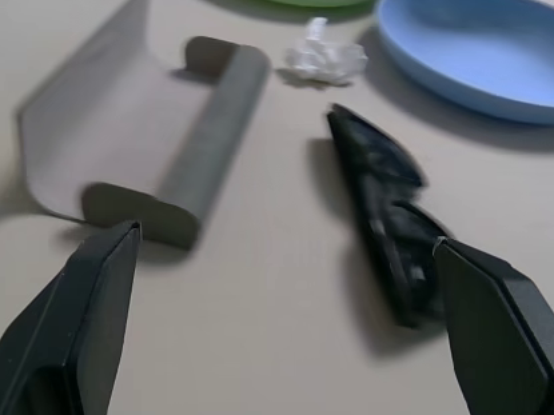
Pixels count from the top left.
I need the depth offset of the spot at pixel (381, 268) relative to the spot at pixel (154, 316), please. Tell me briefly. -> by 1.4 inches
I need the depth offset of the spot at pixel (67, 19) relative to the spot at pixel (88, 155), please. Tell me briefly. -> by 4.2 inches
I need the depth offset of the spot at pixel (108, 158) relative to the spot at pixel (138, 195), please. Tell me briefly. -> by 2.0 inches
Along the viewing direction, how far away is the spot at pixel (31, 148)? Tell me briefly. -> Somewhere near 9.3 inches.
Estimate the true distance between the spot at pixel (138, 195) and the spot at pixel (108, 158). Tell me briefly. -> approx 2.5 inches
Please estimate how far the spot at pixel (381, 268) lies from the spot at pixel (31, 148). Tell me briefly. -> That's roughly 6.7 inches.
